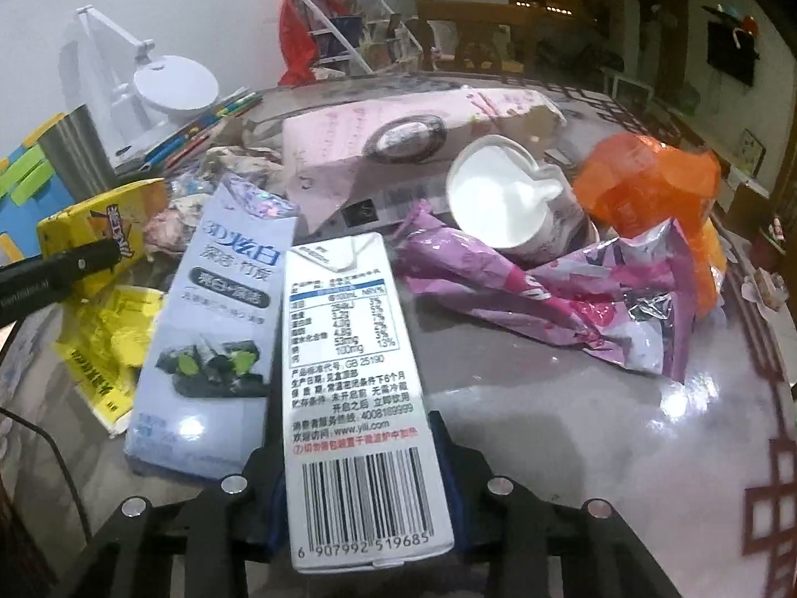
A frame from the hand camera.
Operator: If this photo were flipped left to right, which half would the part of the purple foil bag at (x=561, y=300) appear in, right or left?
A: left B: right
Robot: A
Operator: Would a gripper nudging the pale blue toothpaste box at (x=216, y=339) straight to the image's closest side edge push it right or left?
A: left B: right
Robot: A
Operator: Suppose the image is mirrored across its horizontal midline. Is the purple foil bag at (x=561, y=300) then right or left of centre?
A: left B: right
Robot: B
